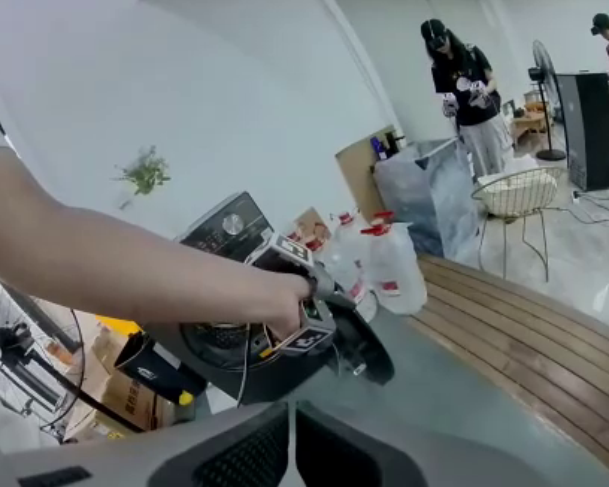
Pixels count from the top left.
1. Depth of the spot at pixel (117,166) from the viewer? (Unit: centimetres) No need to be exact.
111 cm from the camera.
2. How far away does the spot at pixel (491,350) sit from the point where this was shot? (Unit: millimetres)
It's 754 mm away.
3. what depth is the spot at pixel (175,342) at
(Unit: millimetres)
The spot at pixel (175,342) sits about 713 mm away.
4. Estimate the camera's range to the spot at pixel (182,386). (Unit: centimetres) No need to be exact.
That's 116 cm.
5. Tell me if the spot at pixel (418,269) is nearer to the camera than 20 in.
No.
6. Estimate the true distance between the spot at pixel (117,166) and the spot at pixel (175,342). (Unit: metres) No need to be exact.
My estimate is 1.11 m.
